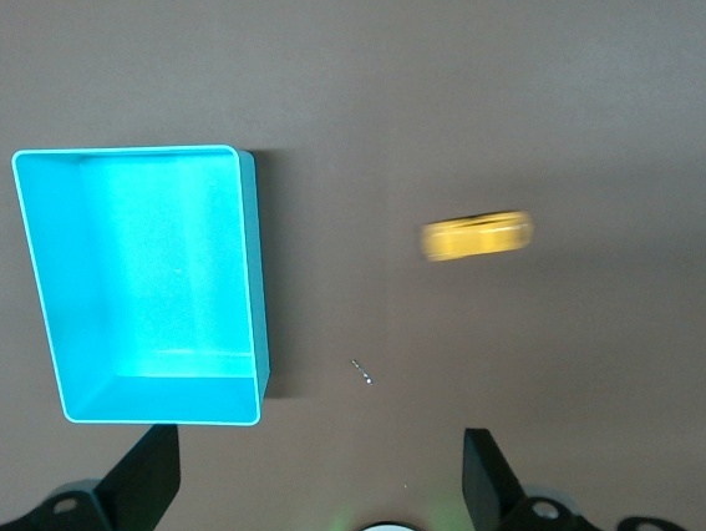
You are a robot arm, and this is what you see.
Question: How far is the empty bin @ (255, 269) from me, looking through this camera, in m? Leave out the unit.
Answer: 0.537

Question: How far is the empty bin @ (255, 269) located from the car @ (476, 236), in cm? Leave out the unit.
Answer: 25.2

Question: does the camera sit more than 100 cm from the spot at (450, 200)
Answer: No.

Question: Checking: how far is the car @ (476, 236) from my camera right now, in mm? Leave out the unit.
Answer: 552

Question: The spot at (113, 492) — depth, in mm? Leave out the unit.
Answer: 114

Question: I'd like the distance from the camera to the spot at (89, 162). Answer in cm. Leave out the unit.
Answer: 54.7

